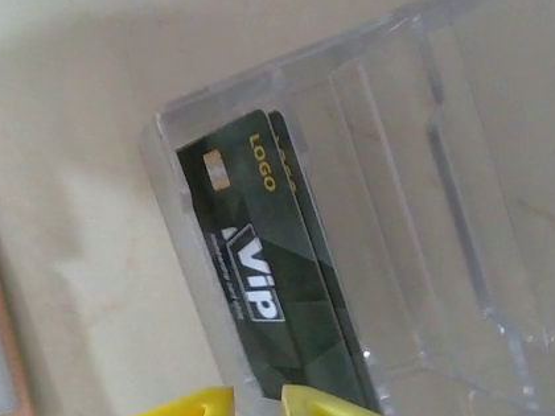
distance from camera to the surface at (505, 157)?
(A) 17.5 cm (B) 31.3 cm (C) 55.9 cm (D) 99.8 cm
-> (A)
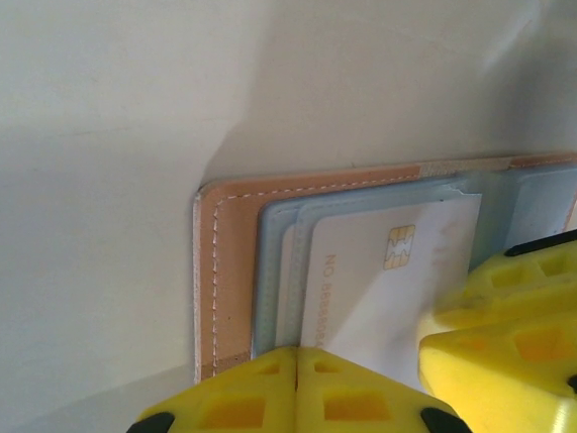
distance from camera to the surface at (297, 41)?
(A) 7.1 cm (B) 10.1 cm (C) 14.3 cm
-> (A)
